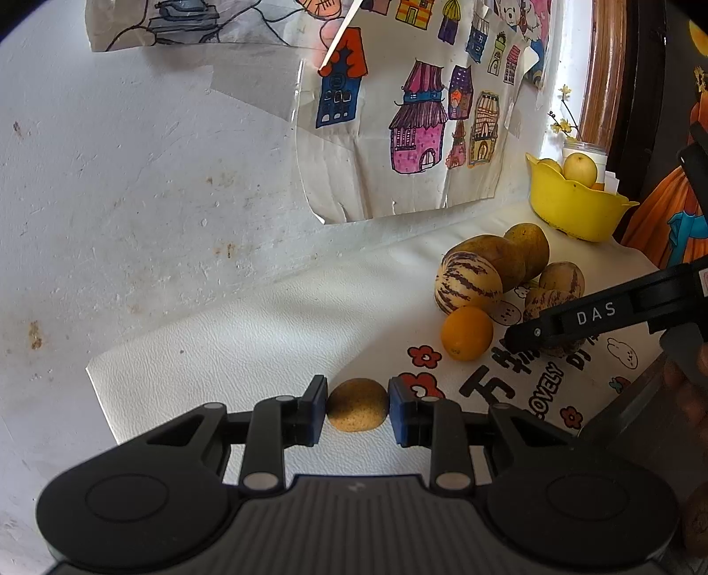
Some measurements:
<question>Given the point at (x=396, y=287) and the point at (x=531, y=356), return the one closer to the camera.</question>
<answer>the point at (x=531, y=356)</answer>
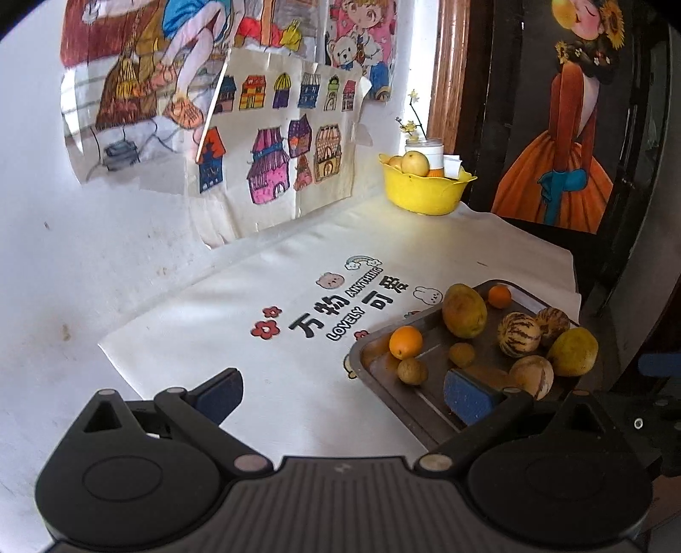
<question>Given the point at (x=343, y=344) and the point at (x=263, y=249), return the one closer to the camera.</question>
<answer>the point at (x=343, y=344)</answer>
